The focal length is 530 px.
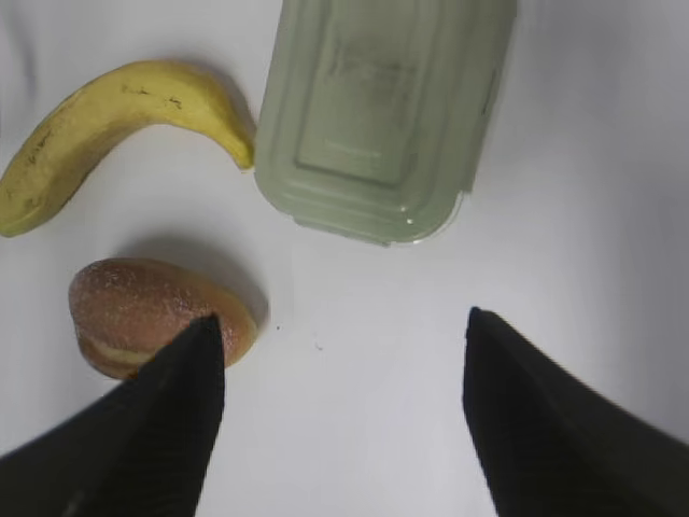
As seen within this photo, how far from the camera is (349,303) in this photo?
0.299 m

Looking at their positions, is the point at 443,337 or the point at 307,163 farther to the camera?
the point at 443,337

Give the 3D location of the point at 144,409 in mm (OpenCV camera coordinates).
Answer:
(-30, 26, 80)

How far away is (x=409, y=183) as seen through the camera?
0.227m

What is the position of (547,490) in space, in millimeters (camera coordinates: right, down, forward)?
(29, 37, 78)

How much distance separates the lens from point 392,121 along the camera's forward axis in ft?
0.752

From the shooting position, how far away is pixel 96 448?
70mm

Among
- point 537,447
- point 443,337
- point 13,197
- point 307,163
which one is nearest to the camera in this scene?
point 537,447

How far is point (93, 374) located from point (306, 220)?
0.211 metres

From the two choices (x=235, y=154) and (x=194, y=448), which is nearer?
(x=194, y=448)

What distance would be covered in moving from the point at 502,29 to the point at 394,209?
0.286 ft

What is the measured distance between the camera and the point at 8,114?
1.221 feet

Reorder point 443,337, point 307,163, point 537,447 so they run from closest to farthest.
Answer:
point 537,447 < point 307,163 < point 443,337

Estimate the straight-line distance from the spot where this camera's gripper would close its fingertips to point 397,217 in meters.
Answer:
0.116

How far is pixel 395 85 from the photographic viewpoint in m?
0.228

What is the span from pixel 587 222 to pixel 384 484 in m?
0.178

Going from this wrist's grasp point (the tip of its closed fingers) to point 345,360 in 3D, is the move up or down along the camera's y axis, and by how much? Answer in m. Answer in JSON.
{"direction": "down", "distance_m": 0.044}

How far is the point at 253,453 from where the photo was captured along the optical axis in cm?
32.1

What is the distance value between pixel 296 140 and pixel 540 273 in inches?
5.43

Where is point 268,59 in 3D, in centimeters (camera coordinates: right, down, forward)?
(-4.6, -10.4, 30.9)

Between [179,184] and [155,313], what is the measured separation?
94 millimetres

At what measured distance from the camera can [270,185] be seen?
0.248 meters

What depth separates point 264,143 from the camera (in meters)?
0.248

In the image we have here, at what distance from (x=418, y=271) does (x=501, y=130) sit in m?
0.085

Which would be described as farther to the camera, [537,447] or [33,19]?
[33,19]

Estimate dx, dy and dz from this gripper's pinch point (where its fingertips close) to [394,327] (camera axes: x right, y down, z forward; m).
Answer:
(0.027, 0.024, 0.170)

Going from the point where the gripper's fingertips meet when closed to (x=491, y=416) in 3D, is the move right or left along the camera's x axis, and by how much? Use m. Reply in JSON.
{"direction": "right", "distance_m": 0.029}
